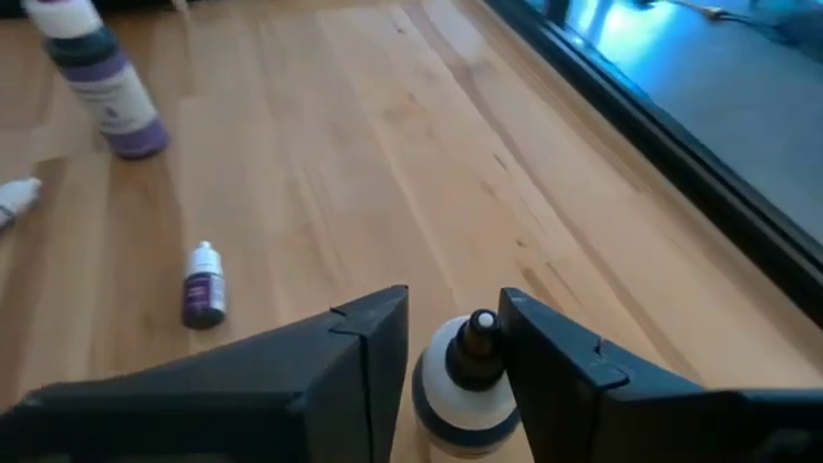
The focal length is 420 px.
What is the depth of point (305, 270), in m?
0.235
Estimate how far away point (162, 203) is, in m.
0.260
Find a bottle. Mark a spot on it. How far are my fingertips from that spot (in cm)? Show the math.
Where the fingertips would meet: at (460, 303), depth ≈ 10.9 cm
Bottle: at (93, 63), depth ≈ 23.3 cm
Ahead = object depth − fingertip depth = 23.3 − 10.9 = 12.4 cm
Right of the fingertips ≈ -19.5 cm
Down from the fingertips ≈ -11.4 cm
Straight-line distance = √(ahead² + right² + down²) = √(12.4² + (-19.5)² + (-11.4)²) = 25.8 cm
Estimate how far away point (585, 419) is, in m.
0.063
